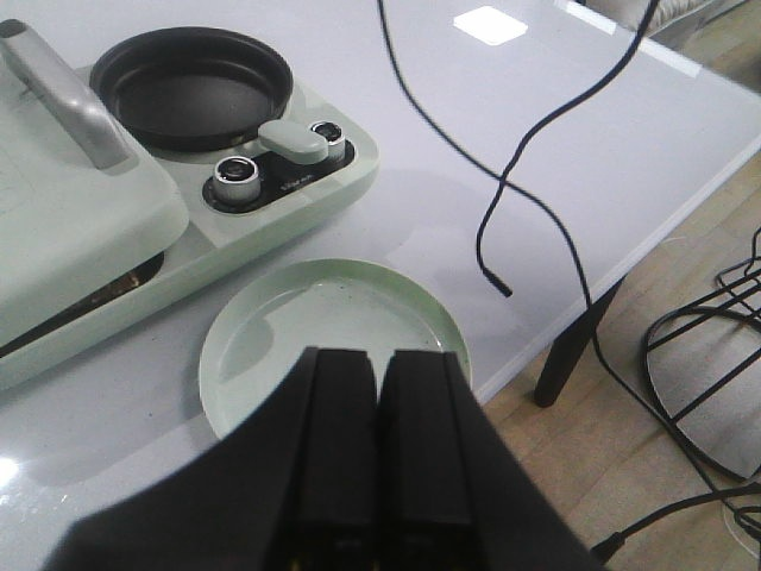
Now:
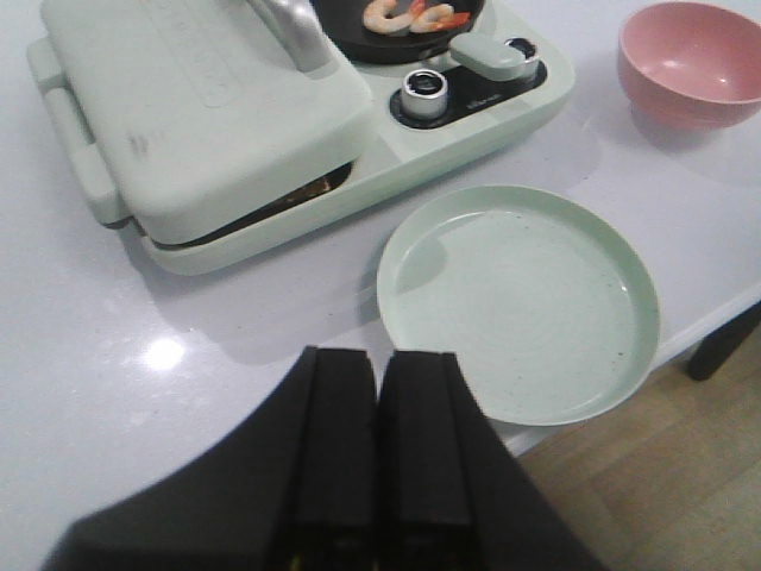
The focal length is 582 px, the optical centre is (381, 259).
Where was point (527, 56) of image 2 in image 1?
[333, 139]
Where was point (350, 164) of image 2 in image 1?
[160, 256]
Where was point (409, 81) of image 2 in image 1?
[220, 168]
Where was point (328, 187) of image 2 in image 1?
[138, 282]
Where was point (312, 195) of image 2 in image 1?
[120, 292]
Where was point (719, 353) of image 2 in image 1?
[557, 380]
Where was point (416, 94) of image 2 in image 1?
[227, 181]
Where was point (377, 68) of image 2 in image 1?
[189, 156]
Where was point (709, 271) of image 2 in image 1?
[511, 320]
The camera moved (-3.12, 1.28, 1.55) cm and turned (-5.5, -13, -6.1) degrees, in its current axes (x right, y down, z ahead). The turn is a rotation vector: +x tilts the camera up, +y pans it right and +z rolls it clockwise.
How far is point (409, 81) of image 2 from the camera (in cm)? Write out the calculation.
Same point in image 1: (220, 168)
Lens distortion: small
Corrected for the turn = (220, 168) rotated by (5.5, 13, 6.1) degrees = (367, 104)
Disparity in x = 367 - 409 = -42 px
Pixels from centre = 367 - 381 = -14 px
Depth = (focal length × move right - pixels from centre × move ahead) / disparity = (582 × (-3.12) - (-14) × 1.55) / (-42) = (-1815.84 - (-21.7)) / (-42) = -1794.14 / (-42) = 42.7 cm
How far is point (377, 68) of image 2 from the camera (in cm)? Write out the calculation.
Same point in image 1: (189, 156)
Lens distortion: small
Corrected for the turn = (189, 156) rotated by (5.5, 13, 6.1) degrees = (339, 90)
Disparity in x = 339 - 377 = -38 px
Pixels from centre = 339 - 381 = -42 px
Depth = (focal length × move right - pixels from centre × move ahead) / disparity = (582 × (-3.12) - (-42) × 1.55) / (-38) = (-1815.84 - (-65.1)) / (-38) = -1750.74 / (-38) = 46.1 cm
